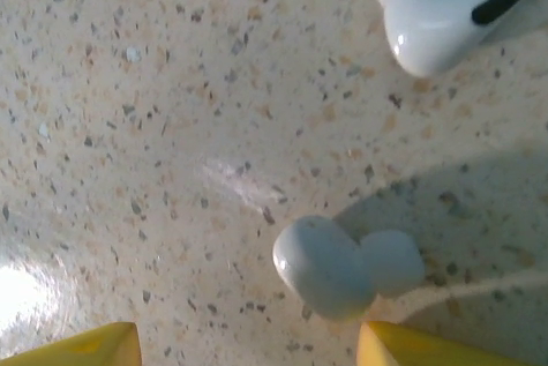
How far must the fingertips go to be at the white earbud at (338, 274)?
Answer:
25 mm
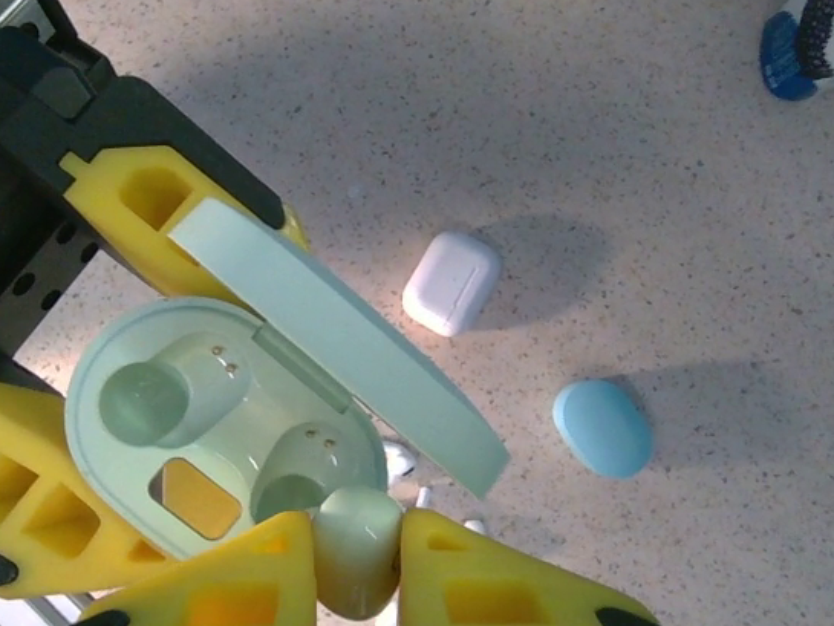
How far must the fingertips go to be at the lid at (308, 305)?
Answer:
39 mm
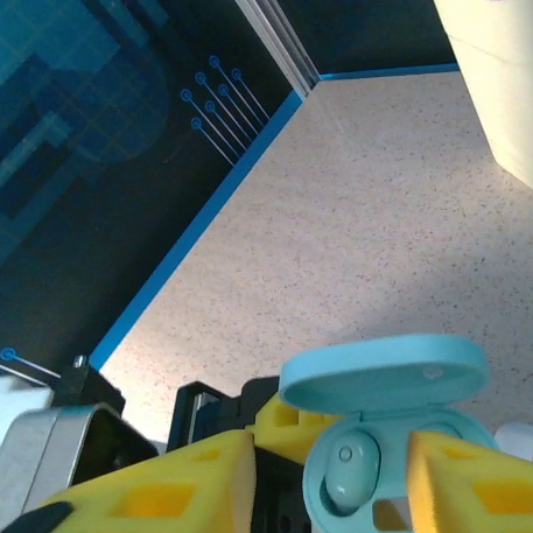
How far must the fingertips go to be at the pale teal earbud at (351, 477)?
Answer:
43 mm
